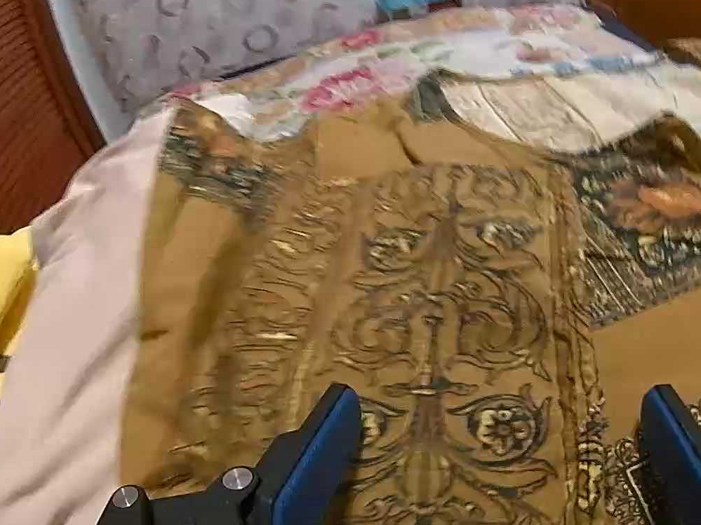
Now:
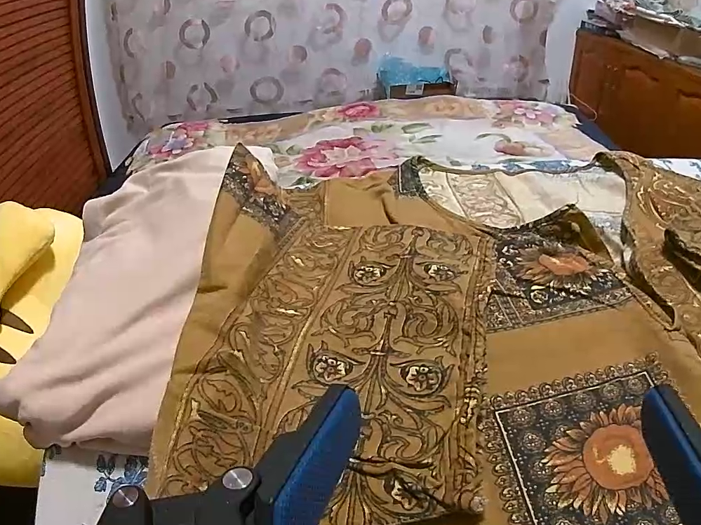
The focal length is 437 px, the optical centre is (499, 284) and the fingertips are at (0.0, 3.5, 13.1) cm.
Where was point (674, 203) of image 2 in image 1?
out of view
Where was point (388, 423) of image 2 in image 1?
[461, 518]
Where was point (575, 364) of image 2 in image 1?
out of view
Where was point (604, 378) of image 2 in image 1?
out of view
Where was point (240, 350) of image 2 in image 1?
[202, 443]
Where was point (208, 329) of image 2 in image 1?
[151, 412]
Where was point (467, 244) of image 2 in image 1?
[531, 181]
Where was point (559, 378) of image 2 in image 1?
out of view
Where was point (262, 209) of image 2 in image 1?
[221, 181]
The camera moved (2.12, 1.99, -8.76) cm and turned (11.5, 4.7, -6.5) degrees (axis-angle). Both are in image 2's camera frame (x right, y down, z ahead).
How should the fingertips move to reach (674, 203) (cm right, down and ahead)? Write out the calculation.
Same point in image 1: out of view, so can't triangulate
Depth by eye ~ 32.8 cm
Right of the camera ~ 14.1 cm
Down from the camera ~ -6.5 cm
From the fingertips = (right, down, depth) - fingertips = (14.1, -6.5, 32.8) - (0.0, 3.5, 13.1) = (14.1, -10.0, 19.7) cm
Between the fingers? no
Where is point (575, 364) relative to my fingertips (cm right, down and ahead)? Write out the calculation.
Same point in image 1: out of view, so can't triangulate
Depth by eye ~ 21.2 cm
Right of the camera ~ 3.8 cm
Down from the camera ~ 4.0 cm
From the fingertips = (right, down, depth) - fingertips = (3.8, 4.0, 21.2) - (0.0, 3.5, 13.1) = (3.8, 0.5, 8.1) cm
Between the fingers? no
